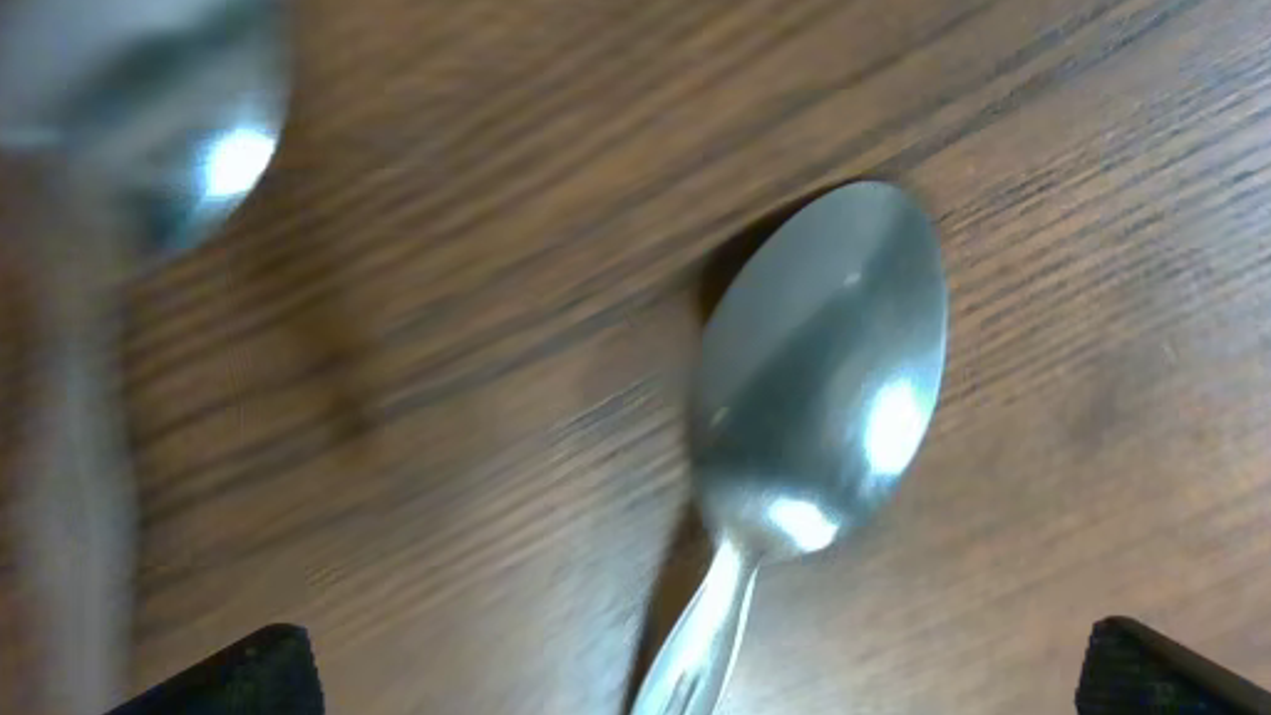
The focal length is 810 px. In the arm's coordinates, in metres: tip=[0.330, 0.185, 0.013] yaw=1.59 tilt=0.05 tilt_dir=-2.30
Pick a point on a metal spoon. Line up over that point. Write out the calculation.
Metal spoon: at (815, 393)
Spot straight below the gripper: (705, 549)
Gap right in the image ≈ 0.014 m
Gap up in the image ≈ 0.030 m
Image right, in the arm's axes = (cos(yaw), sin(yaw)) = (cos(1.59), sin(1.59)) = (-0.019, 1.000)
Image up, in the arm's axes = (-sin(yaw), cos(yaw)) = (-1.000, -0.019)
Move = gap right · image right + gap up · image up = 0.014 · (-0.019, 1.000) + 0.030 · (-1.000, -0.019) = (-0.030, 0.013) m
Goal = tip + move = (0.330, 0.185) + (-0.030, 0.013) = (0.300, 0.198) m
Length of the move = √((-0.030)² + 0.013²) = 0.033 m
Lined up before moving (within 0.02 m)? 0.033 ≥ 0.02, so no
